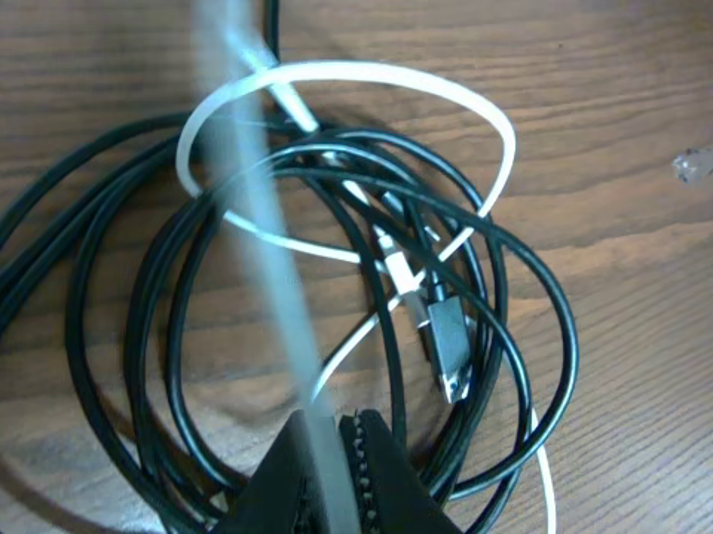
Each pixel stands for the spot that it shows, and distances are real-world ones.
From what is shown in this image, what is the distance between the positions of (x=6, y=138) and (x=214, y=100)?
62mm

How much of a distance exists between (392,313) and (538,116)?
12.1 centimetres

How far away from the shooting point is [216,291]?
156mm

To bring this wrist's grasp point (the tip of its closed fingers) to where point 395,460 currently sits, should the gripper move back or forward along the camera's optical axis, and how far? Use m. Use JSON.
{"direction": "back", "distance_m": 0.023}

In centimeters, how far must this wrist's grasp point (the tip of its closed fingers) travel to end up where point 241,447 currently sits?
7.0

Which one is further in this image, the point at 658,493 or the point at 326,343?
the point at 658,493

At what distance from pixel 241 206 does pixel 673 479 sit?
23.4cm

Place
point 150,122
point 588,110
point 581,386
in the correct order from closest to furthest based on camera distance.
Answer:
point 150,122 → point 581,386 → point 588,110

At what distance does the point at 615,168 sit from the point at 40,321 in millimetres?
253

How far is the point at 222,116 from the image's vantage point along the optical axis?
0.531 feet

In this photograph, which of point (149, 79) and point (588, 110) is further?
point (588, 110)

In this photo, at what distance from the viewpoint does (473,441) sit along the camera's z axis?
0.189 meters

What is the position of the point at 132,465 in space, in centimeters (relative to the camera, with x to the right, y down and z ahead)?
(-6.4, 5.7, 13.5)

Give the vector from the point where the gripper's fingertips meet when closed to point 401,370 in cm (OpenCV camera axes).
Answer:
(2.1, 0.3, 7.7)

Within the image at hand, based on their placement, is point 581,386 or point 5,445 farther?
point 581,386

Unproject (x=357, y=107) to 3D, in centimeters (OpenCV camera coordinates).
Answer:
(0.0, -6.2, 18.7)

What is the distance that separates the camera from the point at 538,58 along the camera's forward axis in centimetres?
23.1

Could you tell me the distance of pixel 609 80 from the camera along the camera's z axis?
250mm

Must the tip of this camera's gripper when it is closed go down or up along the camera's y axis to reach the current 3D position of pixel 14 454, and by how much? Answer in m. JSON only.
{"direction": "down", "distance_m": 0.018}

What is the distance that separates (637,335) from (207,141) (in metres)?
0.212

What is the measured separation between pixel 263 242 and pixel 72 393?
0.074 m

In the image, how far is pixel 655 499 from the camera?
225 millimetres

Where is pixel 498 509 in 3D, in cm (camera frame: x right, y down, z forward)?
(4.9, 8.5, 17.0)

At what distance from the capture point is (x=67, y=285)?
0.138 metres

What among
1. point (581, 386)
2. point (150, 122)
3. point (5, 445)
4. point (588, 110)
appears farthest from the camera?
point (588, 110)

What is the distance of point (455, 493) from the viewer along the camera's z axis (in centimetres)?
16.6

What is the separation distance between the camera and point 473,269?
189 mm
